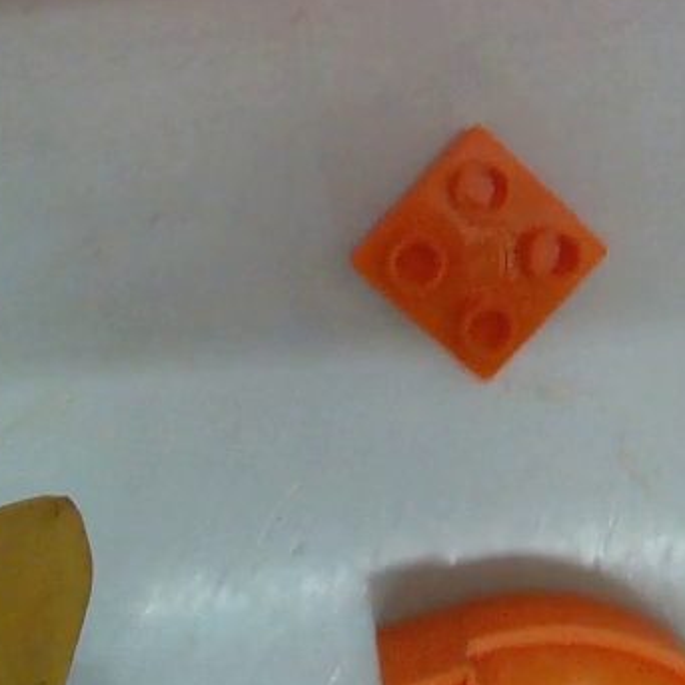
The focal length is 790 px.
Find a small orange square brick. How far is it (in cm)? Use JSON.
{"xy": [480, 248], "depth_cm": 12.9}
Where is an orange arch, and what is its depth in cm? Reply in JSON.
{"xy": [544, 662], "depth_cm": 13.6}
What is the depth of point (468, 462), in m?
0.144
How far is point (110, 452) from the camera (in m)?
0.138
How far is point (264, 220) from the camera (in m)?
0.136
